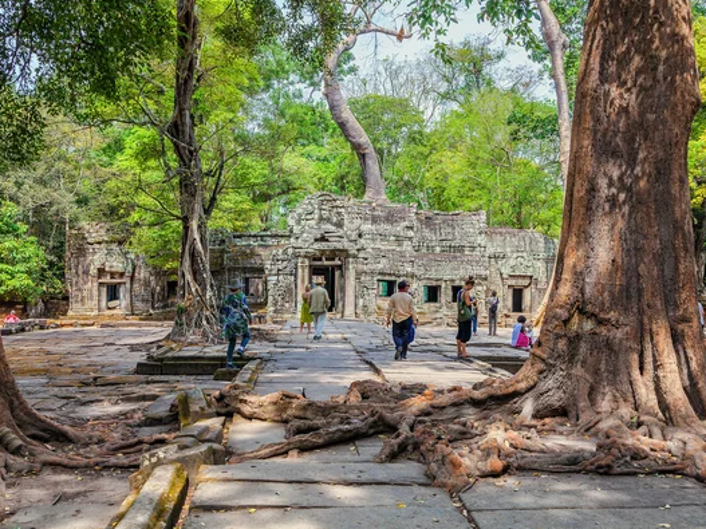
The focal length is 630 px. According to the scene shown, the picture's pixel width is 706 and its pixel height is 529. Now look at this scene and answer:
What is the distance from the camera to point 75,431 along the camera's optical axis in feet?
16.2

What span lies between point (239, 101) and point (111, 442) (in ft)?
49.4

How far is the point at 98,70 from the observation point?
881 cm

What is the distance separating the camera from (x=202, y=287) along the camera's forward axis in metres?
13.7

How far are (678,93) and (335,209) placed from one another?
20791mm

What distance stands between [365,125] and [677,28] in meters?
31.0

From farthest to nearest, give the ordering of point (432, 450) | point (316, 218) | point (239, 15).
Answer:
point (316, 218) > point (239, 15) > point (432, 450)

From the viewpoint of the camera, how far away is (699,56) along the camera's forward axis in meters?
23.8

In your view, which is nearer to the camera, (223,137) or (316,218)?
(223,137)

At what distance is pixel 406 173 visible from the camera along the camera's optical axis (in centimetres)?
3567

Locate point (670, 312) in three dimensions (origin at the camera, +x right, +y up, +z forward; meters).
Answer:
(2.39, -0.36, 4.75)

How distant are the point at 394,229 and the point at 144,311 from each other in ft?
38.9

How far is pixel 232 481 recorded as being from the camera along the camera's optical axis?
3571 millimetres

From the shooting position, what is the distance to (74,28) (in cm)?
827

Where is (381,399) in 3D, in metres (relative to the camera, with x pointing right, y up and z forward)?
(0.26, -1.25, 5.84)

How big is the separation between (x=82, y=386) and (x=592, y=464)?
7.13m

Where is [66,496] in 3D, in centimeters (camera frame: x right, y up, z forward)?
(-170, -138, 377)

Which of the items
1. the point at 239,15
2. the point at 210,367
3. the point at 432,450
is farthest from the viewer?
the point at 239,15

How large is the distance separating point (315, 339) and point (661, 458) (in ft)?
36.2

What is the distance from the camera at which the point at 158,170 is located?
23.2m

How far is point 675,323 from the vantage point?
4710mm

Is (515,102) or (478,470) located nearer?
(478,470)
